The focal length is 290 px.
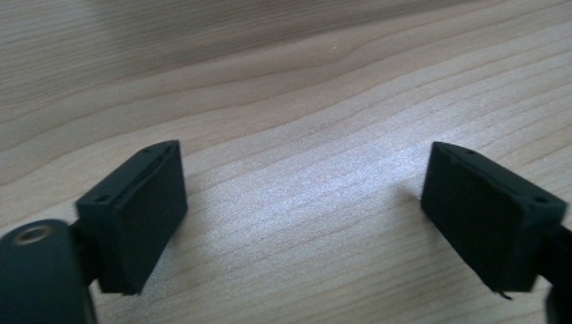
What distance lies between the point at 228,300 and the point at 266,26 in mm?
116

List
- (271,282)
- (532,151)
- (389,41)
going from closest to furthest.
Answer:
(271,282) → (532,151) → (389,41)

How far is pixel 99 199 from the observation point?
0.061m

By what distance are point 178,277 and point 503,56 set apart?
0.163 m

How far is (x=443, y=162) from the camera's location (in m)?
0.084

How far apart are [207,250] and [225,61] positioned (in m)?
0.080

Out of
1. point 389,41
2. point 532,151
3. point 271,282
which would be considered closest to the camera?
point 271,282

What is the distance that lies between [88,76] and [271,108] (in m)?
0.080

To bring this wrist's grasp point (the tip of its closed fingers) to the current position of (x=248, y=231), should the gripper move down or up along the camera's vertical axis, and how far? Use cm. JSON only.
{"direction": "down", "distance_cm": 2.1}

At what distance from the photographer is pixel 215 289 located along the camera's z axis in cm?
9.1

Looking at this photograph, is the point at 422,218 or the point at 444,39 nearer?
the point at 422,218

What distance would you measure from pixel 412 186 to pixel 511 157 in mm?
43

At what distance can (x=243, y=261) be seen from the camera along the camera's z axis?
9.5 centimetres

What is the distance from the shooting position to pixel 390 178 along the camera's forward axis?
0.107 meters

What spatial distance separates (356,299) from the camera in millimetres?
91

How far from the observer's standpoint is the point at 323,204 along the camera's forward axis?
103mm

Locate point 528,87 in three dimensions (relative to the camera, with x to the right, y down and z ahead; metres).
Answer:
(0.104, -0.032, 0.125)

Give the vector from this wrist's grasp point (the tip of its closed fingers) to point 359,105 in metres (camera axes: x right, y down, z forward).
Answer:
(0.020, -0.025, 0.008)

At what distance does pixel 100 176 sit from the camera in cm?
10.5

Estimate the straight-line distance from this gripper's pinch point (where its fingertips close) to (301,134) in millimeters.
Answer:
14

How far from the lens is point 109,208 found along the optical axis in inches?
2.34

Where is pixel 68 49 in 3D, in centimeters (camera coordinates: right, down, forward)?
(-9.7, -5.0, 12.9)

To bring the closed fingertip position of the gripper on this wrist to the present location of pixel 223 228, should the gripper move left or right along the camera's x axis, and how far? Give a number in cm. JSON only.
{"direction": "left", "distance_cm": 3.1}

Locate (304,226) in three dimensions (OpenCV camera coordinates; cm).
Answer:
(0.6, 2.2, 10.0)

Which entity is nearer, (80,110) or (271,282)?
(271,282)

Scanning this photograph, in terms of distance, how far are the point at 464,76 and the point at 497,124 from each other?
0.026 m

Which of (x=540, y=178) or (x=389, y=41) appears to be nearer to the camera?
(x=540, y=178)
